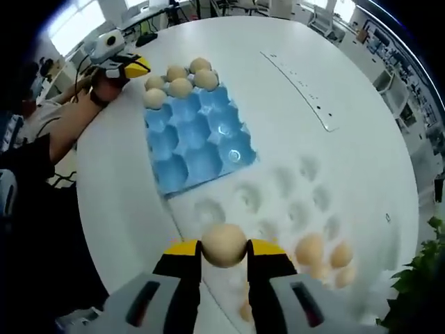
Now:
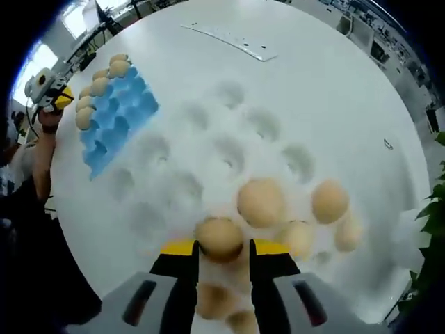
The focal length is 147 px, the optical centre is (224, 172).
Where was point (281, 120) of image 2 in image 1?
[331, 195]
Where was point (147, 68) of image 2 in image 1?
[230, 90]
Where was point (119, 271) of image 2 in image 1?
hidden
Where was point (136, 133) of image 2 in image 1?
[232, 172]
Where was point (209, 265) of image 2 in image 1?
hidden
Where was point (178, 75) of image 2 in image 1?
[264, 118]
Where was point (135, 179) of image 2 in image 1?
[224, 214]
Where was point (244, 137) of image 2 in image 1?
[310, 205]
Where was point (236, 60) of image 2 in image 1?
[311, 123]
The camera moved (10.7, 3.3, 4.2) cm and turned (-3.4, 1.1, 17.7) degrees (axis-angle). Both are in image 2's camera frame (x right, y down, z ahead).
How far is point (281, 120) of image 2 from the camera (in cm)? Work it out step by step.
In image 1: (331, 195)
Lens distortion: too large to triangulate
Depth by eye ≈ 15.2 cm
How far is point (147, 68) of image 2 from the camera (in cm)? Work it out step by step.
In image 1: (230, 90)
Lens distortion: too large to triangulate
Depth by eye ≈ 20.5 cm
